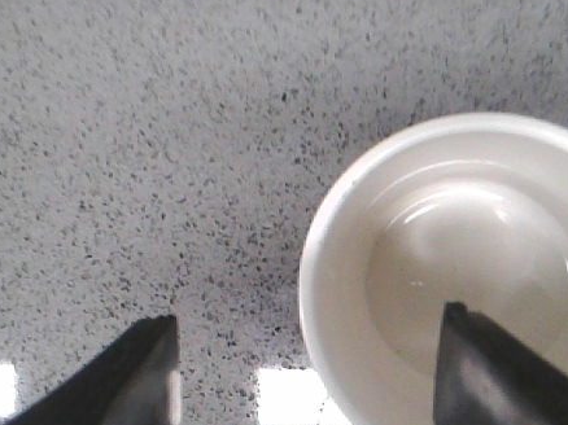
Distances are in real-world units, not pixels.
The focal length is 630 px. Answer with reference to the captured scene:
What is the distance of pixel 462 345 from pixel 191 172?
18.7cm

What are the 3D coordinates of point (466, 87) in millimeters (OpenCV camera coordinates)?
(73, -50, 254)

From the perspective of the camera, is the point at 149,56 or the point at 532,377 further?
the point at 149,56

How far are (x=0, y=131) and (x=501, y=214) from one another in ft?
0.735

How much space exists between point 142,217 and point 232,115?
59mm

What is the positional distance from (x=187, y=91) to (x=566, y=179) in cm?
16.3

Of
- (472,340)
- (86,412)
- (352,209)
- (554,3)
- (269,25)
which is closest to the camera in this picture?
(86,412)

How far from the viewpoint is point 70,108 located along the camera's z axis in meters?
0.292

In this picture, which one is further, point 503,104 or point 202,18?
point 202,18

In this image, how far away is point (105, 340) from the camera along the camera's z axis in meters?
0.277

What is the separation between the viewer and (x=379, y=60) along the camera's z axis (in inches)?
10.36

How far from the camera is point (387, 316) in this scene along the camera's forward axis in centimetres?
24.8

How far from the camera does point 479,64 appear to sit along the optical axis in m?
0.254

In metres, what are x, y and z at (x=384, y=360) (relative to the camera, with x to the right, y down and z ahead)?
(0.036, 0.054, 0.229)

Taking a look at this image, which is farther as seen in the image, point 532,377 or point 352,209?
point 352,209

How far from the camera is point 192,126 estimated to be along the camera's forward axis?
0.278 m

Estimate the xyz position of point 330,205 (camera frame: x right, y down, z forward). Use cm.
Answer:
(1.3, -0.2, 17.5)

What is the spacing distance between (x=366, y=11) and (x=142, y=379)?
210 mm

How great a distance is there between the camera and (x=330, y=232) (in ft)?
0.585

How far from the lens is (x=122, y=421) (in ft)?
0.290

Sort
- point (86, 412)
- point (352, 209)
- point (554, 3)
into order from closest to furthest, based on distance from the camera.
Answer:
point (86, 412) → point (352, 209) → point (554, 3)

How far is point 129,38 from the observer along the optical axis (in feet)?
0.951

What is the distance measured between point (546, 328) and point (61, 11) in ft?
0.823
